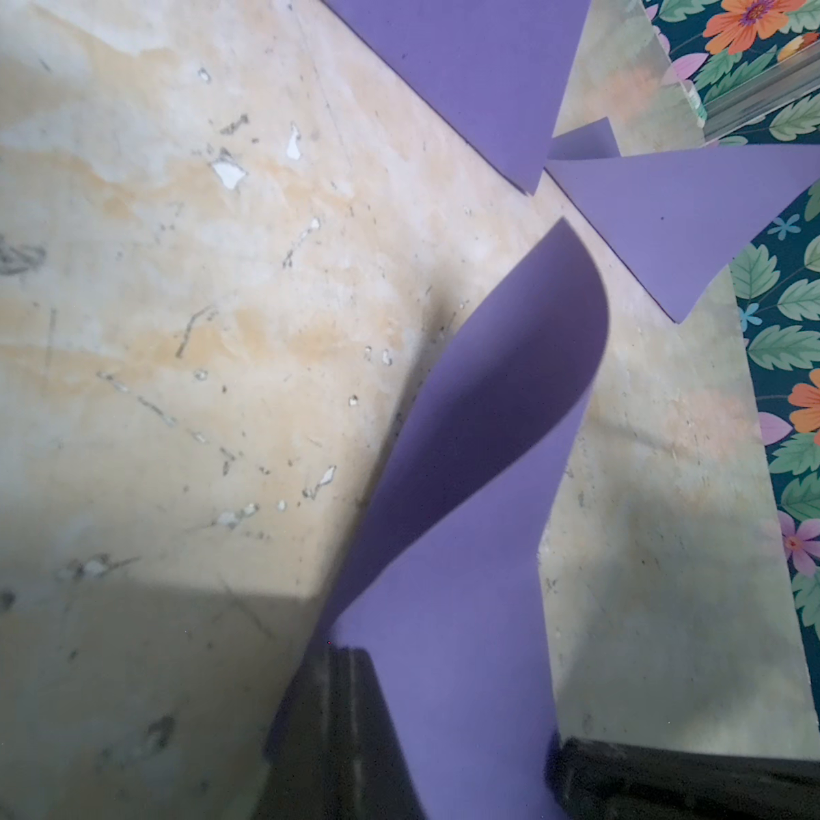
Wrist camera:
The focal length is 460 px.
Which way and how far, horizontally and vertically, to line the fingers up with the purple paper at <482, 55>? No need to be exact. Say it as you would aloud.
Right by forty-eight millimetres, up by one hundred twenty millimetres.
With 200 millimetres more along my pointing direction, would I still be short of the purple paper at <482, 55>?
Nope.
